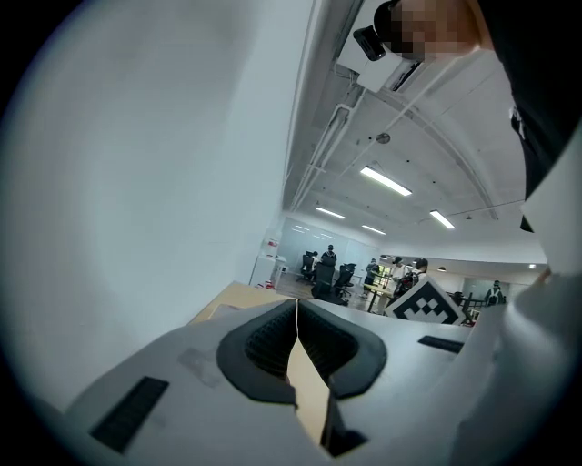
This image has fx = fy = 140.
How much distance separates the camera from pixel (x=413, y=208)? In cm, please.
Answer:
374.6cm
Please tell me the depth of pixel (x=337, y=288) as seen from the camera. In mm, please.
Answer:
2599mm
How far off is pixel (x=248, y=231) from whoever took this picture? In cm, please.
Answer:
105.8cm
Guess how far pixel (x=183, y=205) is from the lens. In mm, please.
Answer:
262mm
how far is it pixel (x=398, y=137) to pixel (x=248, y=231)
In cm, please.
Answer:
297.2cm
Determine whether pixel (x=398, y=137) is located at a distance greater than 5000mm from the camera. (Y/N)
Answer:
N
